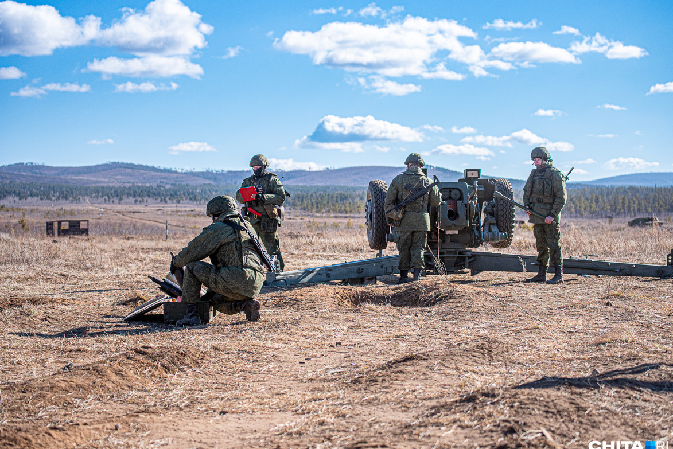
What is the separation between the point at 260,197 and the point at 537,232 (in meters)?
5.06

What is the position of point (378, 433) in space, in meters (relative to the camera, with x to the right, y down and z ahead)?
(0.24, 1.19, 3.04)

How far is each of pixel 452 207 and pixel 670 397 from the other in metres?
6.51

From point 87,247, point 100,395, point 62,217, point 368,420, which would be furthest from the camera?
point 62,217

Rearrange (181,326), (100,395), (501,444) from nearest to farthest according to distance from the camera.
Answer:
1. (501,444)
2. (100,395)
3. (181,326)

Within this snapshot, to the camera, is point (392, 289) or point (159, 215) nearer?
point (392, 289)

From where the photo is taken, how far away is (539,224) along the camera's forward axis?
9.70 m

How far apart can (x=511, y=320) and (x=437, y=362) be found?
90.3 inches

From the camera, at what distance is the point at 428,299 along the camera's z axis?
25.1 feet

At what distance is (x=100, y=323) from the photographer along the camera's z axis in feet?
22.2

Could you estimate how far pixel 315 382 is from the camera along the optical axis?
422 centimetres

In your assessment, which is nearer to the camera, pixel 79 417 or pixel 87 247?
pixel 79 417

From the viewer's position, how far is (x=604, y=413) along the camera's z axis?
308 centimetres

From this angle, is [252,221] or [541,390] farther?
[252,221]

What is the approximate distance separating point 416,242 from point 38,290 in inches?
261

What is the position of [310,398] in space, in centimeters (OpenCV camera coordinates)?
(-18, 124, 381)

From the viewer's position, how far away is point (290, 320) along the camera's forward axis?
6.52m

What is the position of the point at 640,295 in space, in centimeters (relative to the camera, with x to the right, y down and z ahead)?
(444, 104, 784)

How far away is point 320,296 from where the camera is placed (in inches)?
308

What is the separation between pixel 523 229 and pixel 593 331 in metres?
25.6

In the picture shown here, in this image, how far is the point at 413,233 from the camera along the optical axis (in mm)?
9203

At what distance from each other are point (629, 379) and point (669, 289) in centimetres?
574

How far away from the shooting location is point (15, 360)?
16.2ft
